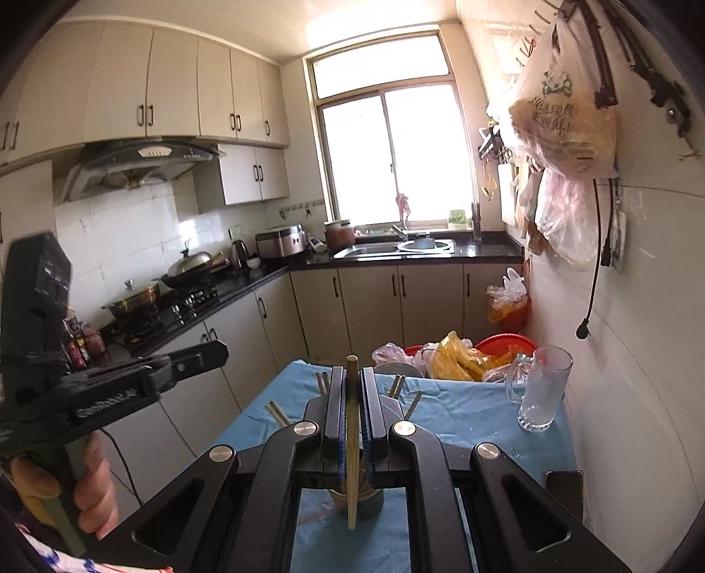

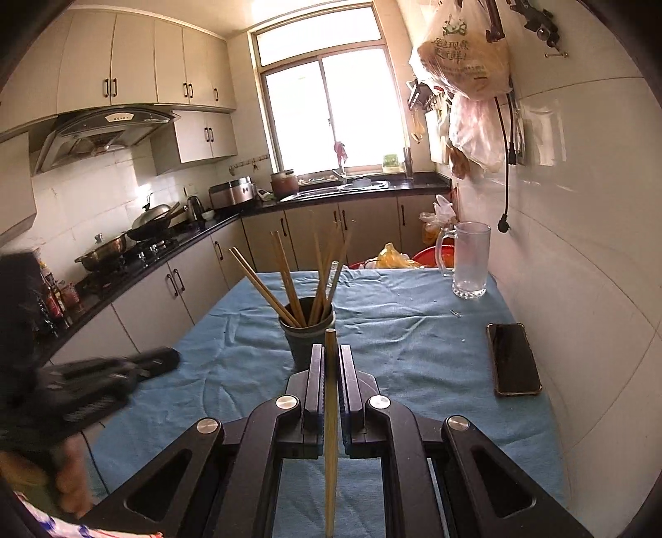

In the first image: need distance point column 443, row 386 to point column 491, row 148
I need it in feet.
4.1
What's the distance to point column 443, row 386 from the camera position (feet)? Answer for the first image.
1.9
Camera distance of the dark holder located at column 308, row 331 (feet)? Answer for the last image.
1.1
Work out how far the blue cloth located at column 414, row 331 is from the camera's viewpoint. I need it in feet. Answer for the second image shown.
1.4
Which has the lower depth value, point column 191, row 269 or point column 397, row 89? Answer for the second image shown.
point column 191, row 269
